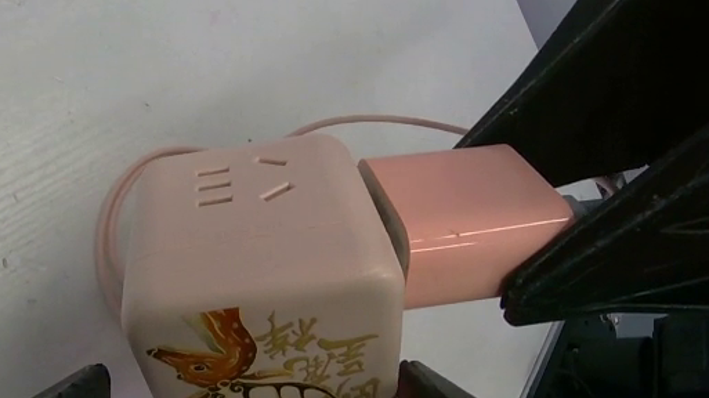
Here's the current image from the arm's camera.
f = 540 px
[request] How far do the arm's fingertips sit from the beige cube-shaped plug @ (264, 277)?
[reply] 5.5 cm
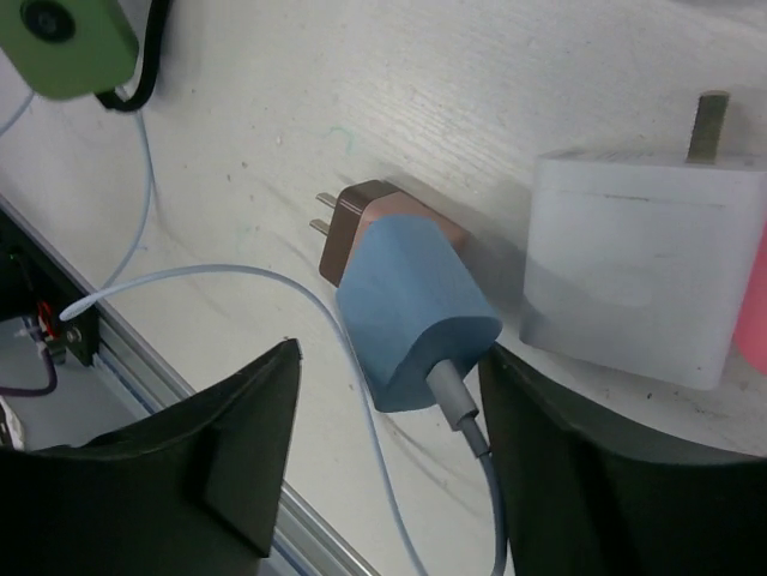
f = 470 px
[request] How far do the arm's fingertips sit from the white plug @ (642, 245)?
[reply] 7.8 cm
